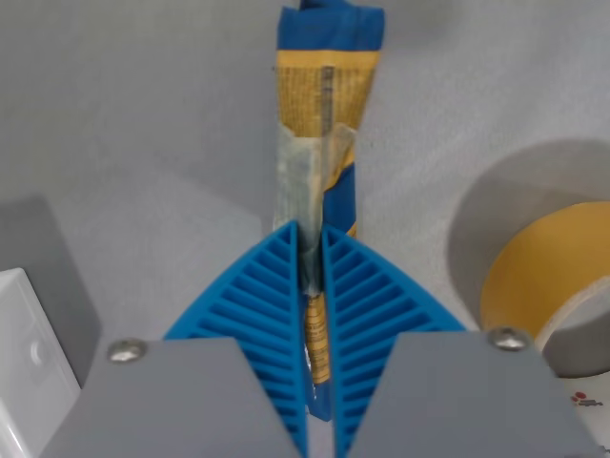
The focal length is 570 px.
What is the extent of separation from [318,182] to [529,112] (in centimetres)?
8.9

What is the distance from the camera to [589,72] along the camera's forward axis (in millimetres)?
205

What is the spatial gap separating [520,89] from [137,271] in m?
0.162

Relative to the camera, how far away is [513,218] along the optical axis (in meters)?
0.226

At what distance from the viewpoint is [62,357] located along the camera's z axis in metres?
0.235

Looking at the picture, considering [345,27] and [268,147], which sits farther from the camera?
[268,147]

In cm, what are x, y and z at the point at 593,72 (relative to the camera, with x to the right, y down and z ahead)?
(10.0, -5.7, 20.5)

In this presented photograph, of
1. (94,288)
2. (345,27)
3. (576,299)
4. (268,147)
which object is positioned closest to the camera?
(345,27)

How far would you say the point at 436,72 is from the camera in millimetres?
204

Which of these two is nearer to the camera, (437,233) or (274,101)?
(274,101)

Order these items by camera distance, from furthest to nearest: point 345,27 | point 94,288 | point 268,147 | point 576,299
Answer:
point 94,288
point 268,147
point 576,299
point 345,27

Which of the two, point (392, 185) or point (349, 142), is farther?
point (392, 185)

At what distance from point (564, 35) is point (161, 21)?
0.138 metres

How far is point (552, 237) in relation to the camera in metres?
0.217

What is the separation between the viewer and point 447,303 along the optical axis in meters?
0.242

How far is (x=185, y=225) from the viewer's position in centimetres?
22.7

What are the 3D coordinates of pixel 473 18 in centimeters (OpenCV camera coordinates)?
(5.6, -7.4, 19.8)

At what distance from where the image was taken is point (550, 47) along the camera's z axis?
20.1 cm

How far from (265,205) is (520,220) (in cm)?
10.0

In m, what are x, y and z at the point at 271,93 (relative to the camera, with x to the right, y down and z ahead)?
(-0.013, -0.051, 0.207)

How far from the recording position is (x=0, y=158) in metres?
0.217

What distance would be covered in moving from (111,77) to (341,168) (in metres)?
0.091
